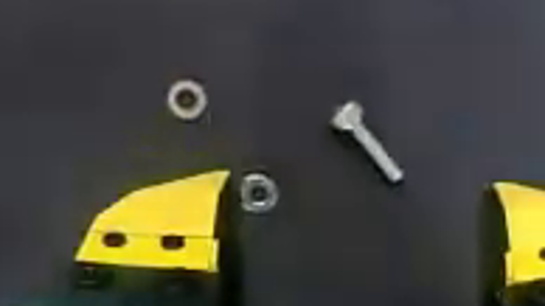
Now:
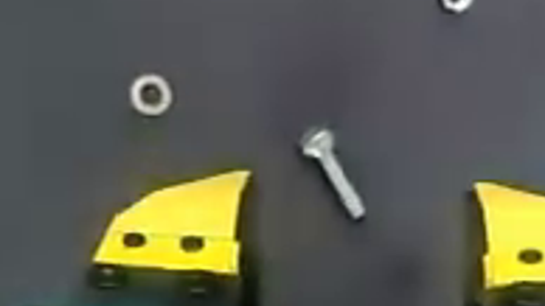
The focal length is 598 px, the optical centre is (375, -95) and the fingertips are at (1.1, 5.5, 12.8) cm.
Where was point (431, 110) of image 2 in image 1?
[442, 73]
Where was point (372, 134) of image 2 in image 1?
[393, 105]
